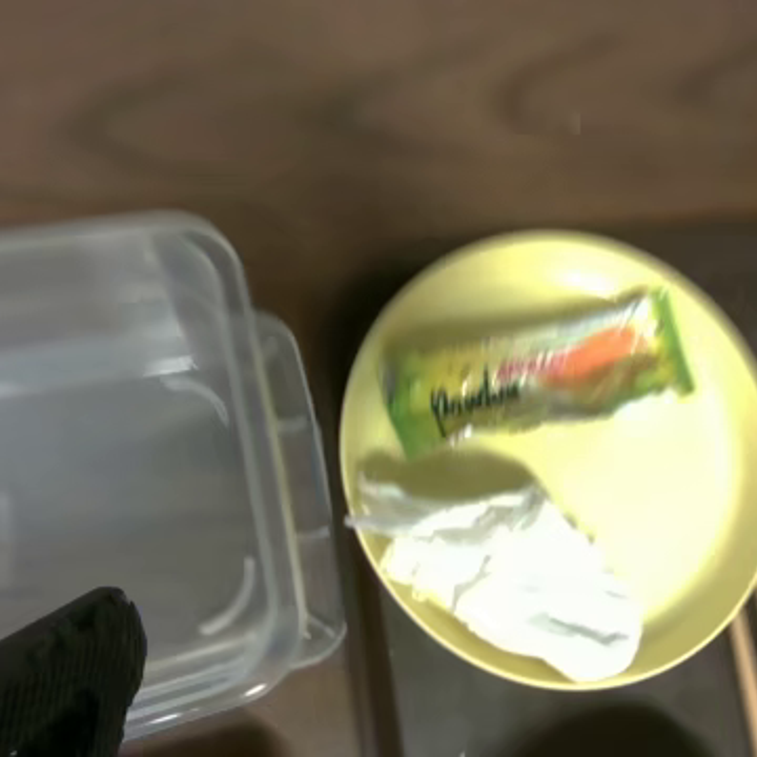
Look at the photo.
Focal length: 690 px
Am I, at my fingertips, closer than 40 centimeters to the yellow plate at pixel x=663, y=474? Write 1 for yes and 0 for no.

1

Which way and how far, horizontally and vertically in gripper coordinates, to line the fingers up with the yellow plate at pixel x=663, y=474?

9.3 centimeters right, 9.6 centimeters down

